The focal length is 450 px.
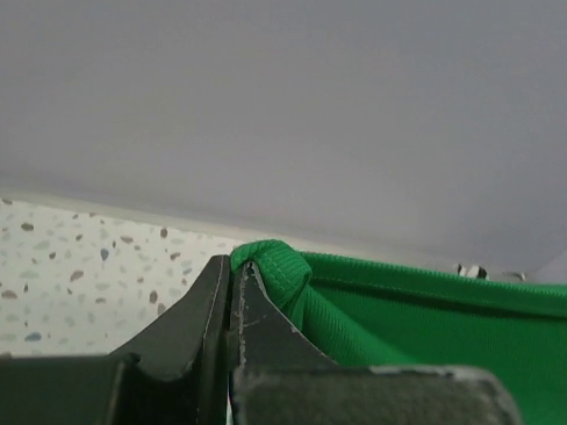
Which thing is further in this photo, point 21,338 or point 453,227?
point 453,227

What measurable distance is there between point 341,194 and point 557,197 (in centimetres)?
38.1

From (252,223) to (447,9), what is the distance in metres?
0.457

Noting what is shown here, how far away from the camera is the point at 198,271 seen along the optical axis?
0.727 meters

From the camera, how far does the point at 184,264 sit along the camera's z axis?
726mm

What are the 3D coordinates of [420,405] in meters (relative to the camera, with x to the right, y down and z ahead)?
(0.010, 0.014, 0.033)

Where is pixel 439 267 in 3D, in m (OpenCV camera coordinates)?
(0.307, 0.108, 0.916)

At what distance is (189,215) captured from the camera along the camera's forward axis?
782 millimetres

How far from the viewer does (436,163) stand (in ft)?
2.385

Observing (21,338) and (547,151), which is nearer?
(21,338)

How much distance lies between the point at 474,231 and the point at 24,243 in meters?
0.777

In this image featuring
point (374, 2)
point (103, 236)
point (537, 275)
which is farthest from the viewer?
point (537, 275)

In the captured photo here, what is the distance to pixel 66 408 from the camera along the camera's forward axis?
0.031 meters

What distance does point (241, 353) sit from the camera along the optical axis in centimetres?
7.6

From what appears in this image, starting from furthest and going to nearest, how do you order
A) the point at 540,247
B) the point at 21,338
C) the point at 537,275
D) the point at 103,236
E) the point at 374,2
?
the point at 537,275, the point at 540,247, the point at 103,236, the point at 21,338, the point at 374,2

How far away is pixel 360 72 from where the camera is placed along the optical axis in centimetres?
59.2

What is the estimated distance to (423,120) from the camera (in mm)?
659

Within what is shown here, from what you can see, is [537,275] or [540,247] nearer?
[540,247]

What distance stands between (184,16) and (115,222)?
36.1 cm

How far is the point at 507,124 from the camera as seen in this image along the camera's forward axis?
674 mm

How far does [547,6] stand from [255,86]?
364 millimetres

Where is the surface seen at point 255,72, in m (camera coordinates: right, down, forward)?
(-0.037, -0.183, 0.582)

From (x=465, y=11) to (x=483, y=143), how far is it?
231 mm
